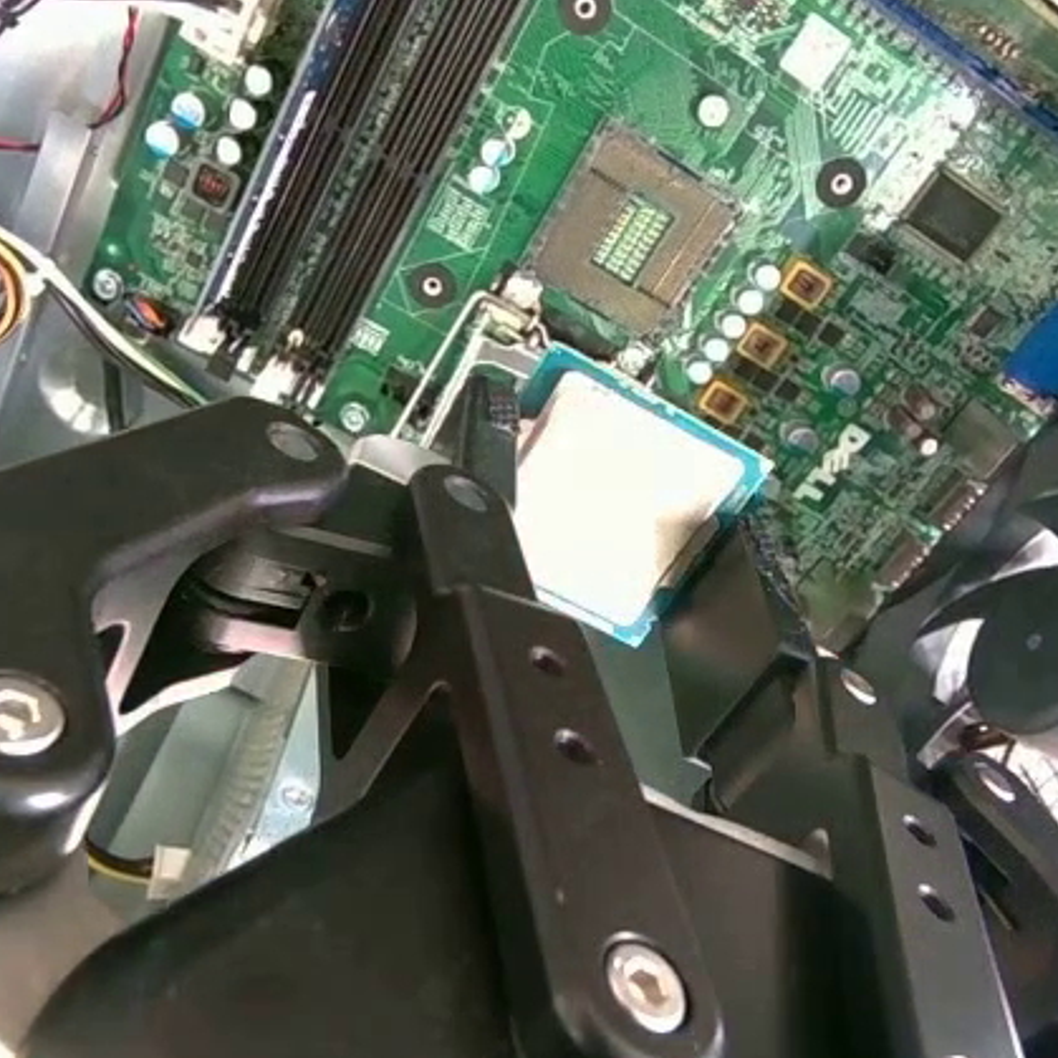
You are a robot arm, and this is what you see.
Q: Viewed in portrait after an anticlockwise quarter-turn, does the green motherboard @ (938, 117) lie toward the bottom or top?
A: Top
Q: Consider two claims. First: the cpu is farther from the lens than the motherboard socket. Second: the motherboard socket is farther from the lens than the cpu. Which one is wrong, the first claim or the second claim?
A: The first claim
Q: If you crop this photo from the bottom edge upward, is the cpu the last of the two to be cut away, compared with the motherboard socket?
A: No
Q: If the camera fired its flash, would the motherboard socket catch more of that light than the cpu?
A: No
Q: A puck slides from the green motherboard @ (938, 117) horizontally toward the left border of the image. Will it go over the image's central vertical line?
A: Yes
